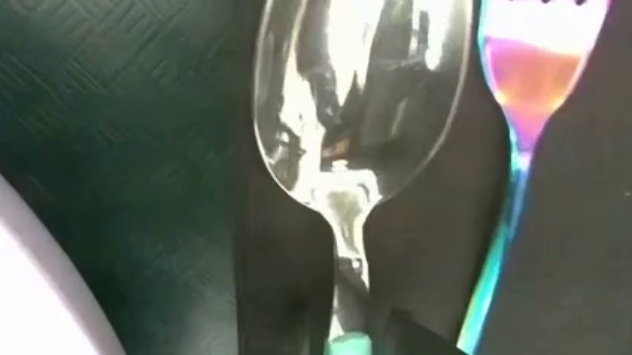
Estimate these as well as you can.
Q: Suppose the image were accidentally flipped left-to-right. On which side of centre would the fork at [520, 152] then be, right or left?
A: left
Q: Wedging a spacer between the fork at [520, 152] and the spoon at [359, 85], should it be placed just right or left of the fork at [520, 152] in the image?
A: left
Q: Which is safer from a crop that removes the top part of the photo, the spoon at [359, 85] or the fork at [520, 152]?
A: the fork
